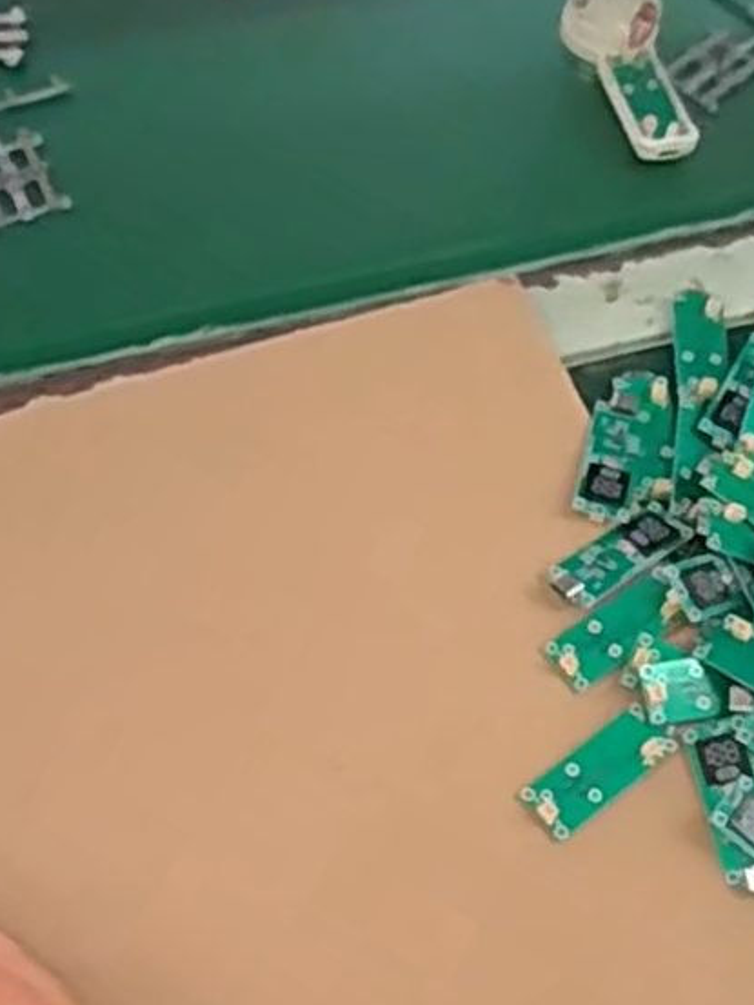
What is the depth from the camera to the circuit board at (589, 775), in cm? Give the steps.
Opposite edges: (538, 825), (662, 728)
Actual size across the view ≈ 4.7 cm
Size in pixels = √((662 − 538)² + (825 − 728)²) = 157 px
Focal length ≈ 1230 px
Distance from the camera = focal length × actual size ÷ size in pixels = 1230 × 4.7 ÷ 157 = 36.8 cm
